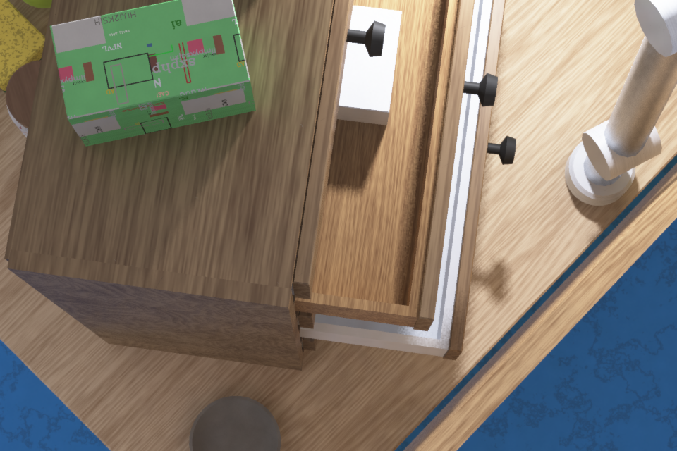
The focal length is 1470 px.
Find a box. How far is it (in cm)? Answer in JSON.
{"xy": [151, 69], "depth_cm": 97.4}
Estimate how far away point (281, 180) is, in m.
1.036
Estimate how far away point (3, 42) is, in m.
1.517
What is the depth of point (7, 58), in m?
1.514
